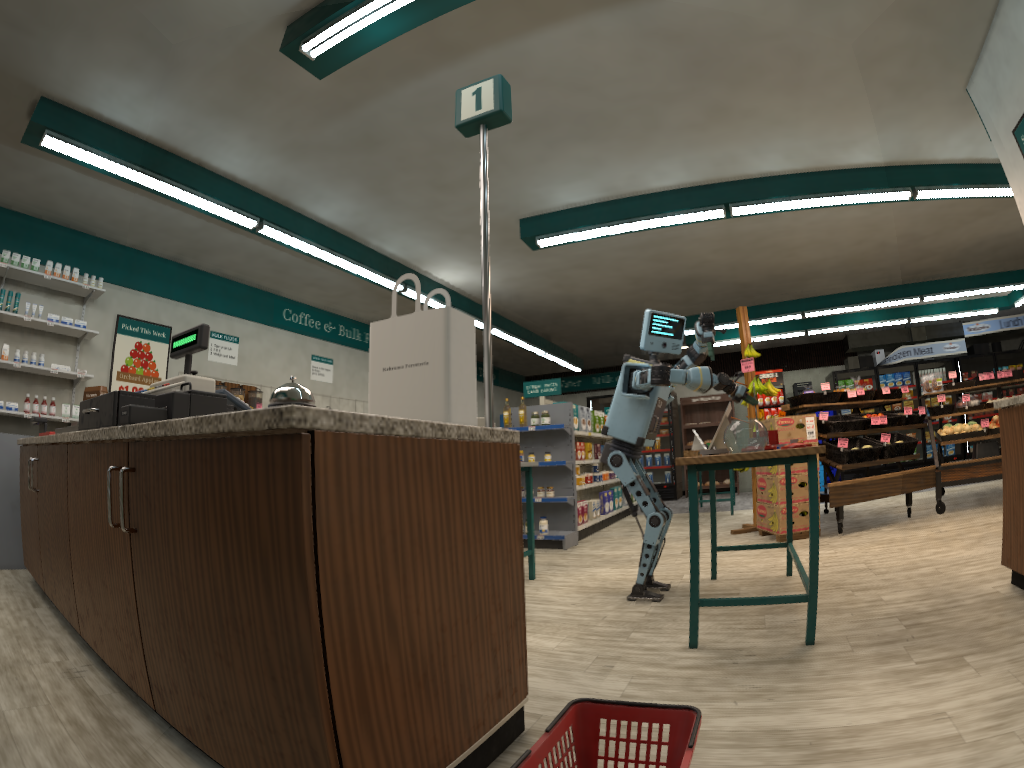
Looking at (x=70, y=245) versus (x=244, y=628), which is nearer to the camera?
(x=244, y=628)

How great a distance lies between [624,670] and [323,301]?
5081 mm

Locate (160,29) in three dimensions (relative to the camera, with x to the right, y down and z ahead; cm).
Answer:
(-160.6, -162.0, 148.5)

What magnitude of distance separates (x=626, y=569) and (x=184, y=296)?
178.42 inches

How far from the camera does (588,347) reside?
27.419 feet

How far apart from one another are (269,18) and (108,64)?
0.942 metres

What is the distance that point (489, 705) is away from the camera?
1039mm

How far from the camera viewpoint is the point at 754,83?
2147 millimetres

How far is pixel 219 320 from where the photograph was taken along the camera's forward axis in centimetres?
442.3

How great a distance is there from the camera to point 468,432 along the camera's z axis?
1108 mm

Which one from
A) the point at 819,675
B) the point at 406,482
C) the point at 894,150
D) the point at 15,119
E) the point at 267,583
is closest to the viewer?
the point at 267,583

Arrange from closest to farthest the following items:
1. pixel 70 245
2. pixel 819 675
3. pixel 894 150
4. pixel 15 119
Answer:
pixel 819 675, pixel 15 119, pixel 894 150, pixel 70 245

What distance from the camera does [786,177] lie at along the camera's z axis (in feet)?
9.857

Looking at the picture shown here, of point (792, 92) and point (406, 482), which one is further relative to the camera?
point (792, 92)

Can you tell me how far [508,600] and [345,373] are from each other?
17.496ft

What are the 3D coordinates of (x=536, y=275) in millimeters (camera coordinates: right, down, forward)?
(251, -1110, 5053)

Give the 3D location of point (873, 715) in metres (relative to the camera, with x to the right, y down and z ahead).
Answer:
(0.994, 0.912, 0.912)

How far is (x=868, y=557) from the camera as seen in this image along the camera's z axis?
2565mm

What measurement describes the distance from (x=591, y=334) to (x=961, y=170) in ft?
18.298

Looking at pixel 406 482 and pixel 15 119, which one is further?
pixel 15 119

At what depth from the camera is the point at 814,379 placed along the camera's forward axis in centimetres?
823.7

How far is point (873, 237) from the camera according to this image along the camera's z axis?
3848 mm

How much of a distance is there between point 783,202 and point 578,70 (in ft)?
5.975
